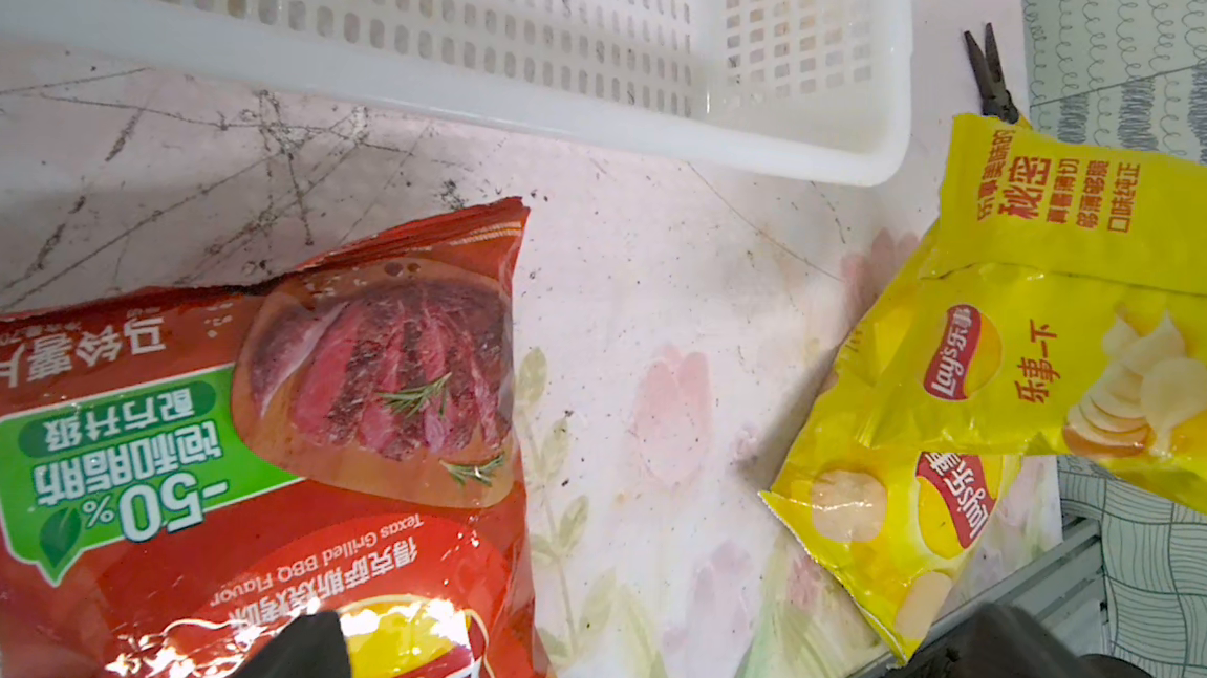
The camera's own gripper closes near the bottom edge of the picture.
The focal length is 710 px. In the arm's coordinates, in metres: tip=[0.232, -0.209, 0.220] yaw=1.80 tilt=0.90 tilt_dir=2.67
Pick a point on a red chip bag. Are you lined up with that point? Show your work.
Red chip bag: pixel (199, 466)
Going straight down, the gripper lands at: (360, 517)
Error right in the picture ≈ -0.039 m
Error up in the picture ≈ 0.015 m
Picture right, in the arm's axes = (cos(yaw), sin(yaw)) = (cos(1.80), sin(1.80)) = (-0.227, 0.974)
Picture up, in the arm's axes = (-sin(yaw), cos(yaw)) = (-0.974, -0.227)
Move = error right · picture right + error up · picture up = -0.039 · (-0.227, 0.974) + 0.015 · (-0.974, -0.227) = (-0.006, -0.041) m
Target = tip + move = (0.232, -0.209) + (-0.006, -0.041) = (0.226, -0.250) m
Length of the move = √((-0.006)² + (-0.041)²) = 0.041 m
Lined up (within 0.02 m)? 0.041 ≥ 0.02, so no
